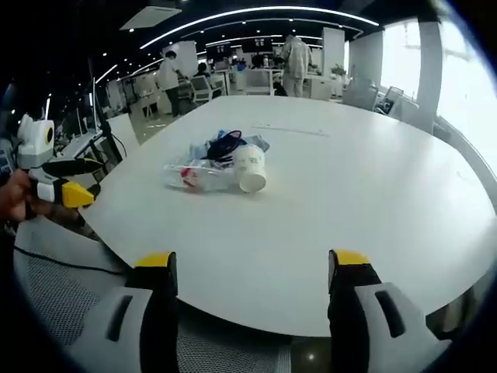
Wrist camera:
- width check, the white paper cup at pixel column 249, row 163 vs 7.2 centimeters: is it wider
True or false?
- False.
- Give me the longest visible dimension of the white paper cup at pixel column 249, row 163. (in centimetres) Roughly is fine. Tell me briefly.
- About 10 centimeters.
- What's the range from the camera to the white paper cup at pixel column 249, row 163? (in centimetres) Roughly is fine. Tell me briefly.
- Roughly 31 centimeters from the viewpoint.
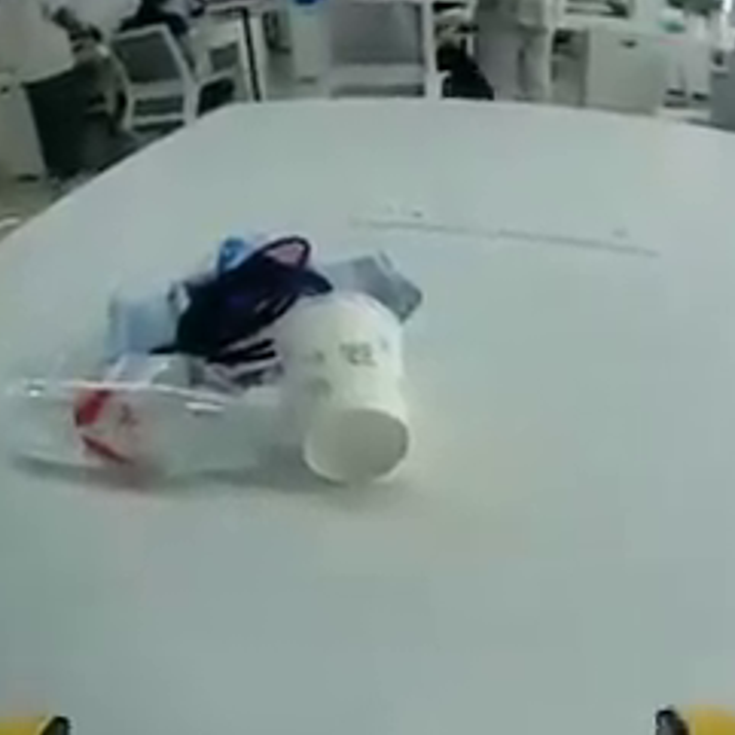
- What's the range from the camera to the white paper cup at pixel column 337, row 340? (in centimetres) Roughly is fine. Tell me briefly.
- Roughly 32 centimeters from the viewpoint.
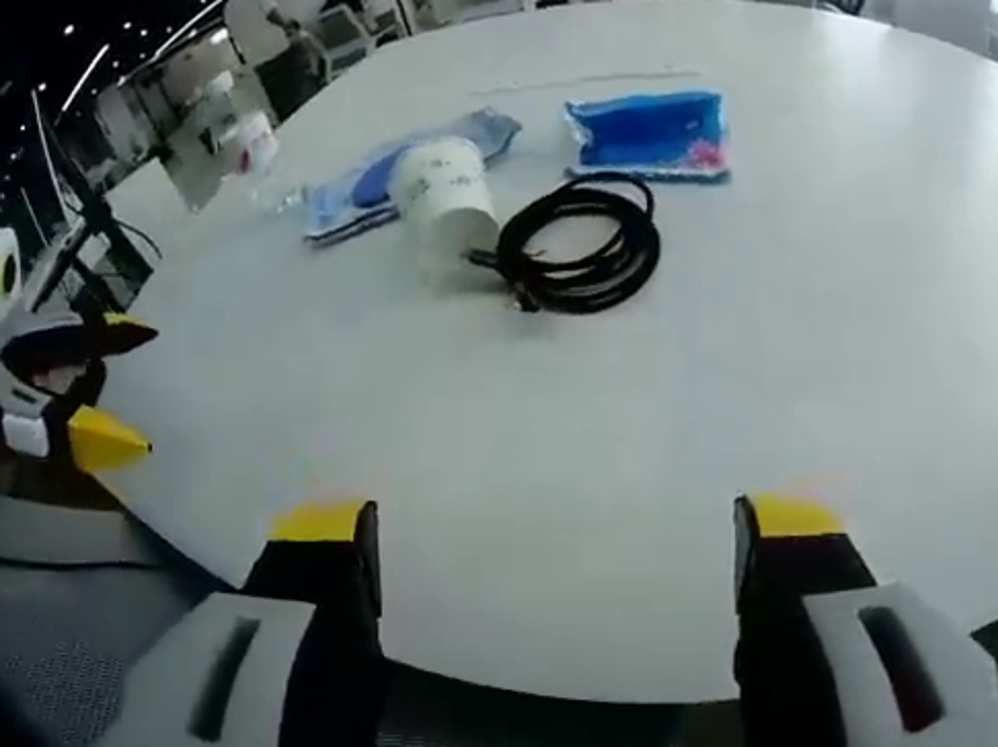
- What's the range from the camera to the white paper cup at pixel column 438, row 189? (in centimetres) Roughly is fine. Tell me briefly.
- Roughly 25 centimeters from the viewpoint.
